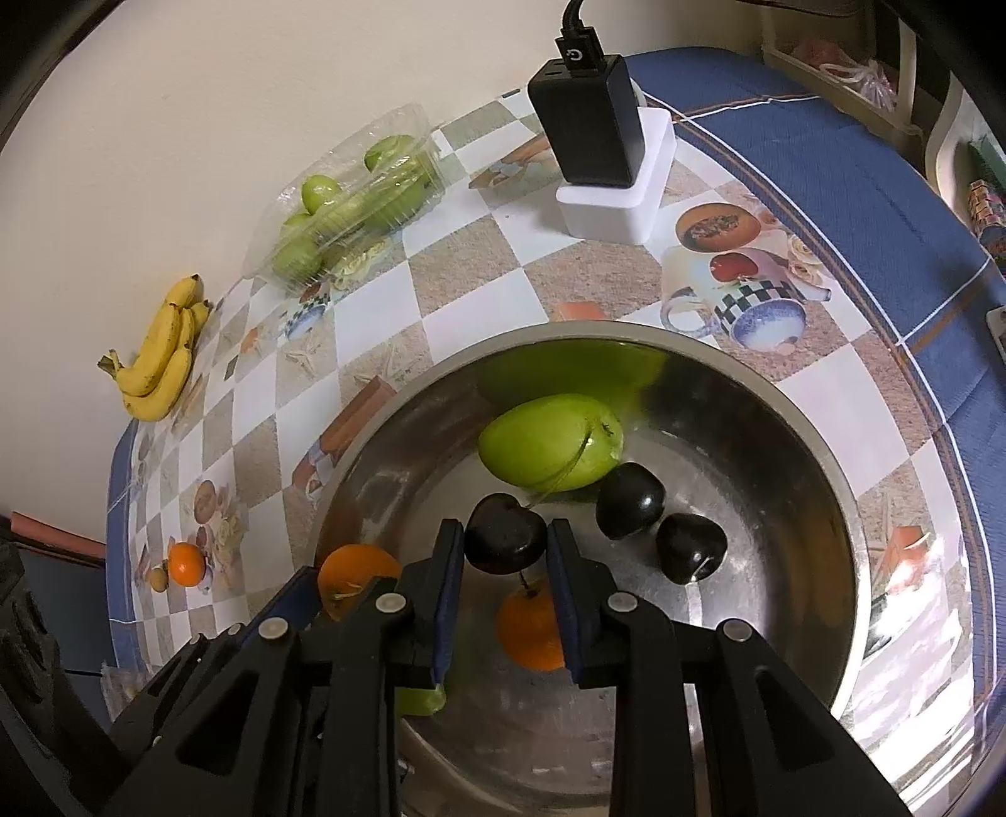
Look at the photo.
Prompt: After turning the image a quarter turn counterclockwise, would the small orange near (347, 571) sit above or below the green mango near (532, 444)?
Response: Below

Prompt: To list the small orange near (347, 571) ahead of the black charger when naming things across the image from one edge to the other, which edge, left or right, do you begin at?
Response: Left

